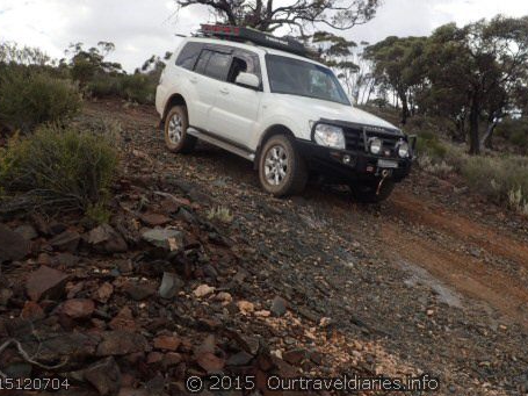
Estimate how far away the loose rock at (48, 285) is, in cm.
305.1
